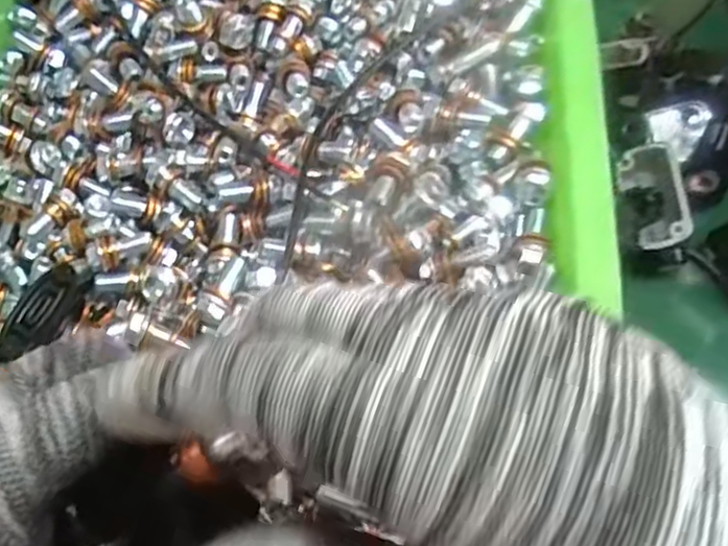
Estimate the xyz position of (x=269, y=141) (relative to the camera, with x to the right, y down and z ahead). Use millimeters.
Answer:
(-45, -58, 324)

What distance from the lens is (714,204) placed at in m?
0.45

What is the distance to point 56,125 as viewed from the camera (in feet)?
1.08

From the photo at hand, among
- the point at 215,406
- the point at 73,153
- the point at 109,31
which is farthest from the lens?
the point at 109,31

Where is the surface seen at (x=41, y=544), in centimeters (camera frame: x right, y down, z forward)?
(-7.9, 6.7, 15.6)

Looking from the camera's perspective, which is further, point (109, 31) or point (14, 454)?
point (109, 31)

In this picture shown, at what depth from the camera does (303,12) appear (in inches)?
14.00

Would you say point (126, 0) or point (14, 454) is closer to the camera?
point (14, 454)

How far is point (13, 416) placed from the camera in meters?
0.15

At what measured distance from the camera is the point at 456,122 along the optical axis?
1.108 feet

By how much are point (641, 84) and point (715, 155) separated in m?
0.05

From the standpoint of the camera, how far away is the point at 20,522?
5.80 inches

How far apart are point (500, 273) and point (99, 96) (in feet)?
0.66

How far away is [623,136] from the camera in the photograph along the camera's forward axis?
406 millimetres

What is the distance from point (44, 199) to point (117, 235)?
0.05m

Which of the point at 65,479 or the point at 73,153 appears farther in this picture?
the point at 73,153

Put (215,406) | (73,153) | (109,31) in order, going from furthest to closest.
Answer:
(109,31) → (73,153) → (215,406)

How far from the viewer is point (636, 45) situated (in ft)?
1.44

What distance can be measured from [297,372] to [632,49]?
1.180ft

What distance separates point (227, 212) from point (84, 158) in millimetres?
77

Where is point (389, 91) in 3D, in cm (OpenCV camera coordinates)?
(0.7, -8.2, 34.8)

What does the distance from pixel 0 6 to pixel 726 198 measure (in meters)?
0.40

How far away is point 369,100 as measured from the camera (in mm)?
344
